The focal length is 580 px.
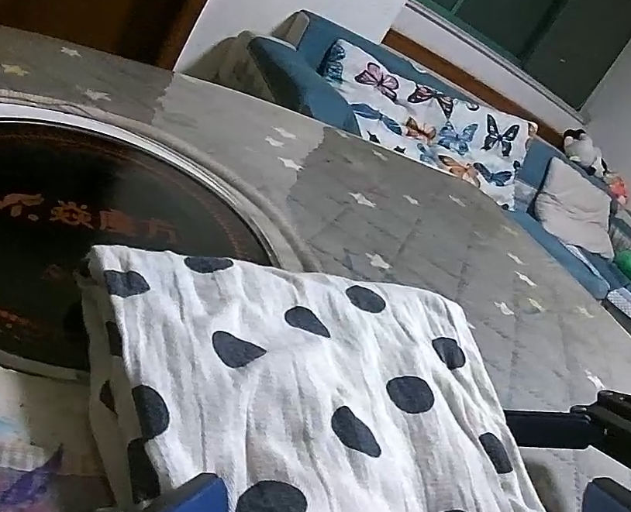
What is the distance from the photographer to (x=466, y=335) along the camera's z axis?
0.296 m

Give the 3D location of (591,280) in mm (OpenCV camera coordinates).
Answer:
(1252, 86, 2419)

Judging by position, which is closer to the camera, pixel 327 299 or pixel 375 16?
pixel 327 299

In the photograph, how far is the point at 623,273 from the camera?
9.127 feet

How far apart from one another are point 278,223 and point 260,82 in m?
1.503

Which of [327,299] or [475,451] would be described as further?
[327,299]

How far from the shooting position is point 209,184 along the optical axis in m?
0.397

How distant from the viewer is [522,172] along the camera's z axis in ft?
9.215

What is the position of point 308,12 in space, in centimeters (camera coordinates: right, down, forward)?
(-5.9, -99.2, 219.7)

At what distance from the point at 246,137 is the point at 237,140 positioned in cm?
1.6

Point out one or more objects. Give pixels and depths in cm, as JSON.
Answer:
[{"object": "spotted cloth", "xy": [309, 410], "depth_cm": 18.8}, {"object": "bench", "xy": [305, 76], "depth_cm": 170.7}]

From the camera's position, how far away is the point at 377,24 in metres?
2.342

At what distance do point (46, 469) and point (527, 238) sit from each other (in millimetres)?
706

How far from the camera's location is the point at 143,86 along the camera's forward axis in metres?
0.508

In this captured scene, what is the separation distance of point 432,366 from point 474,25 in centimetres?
338.9

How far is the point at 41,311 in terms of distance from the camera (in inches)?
8.42

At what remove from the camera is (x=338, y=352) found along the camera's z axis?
0.232 meters

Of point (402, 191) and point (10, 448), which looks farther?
point (402, 191)
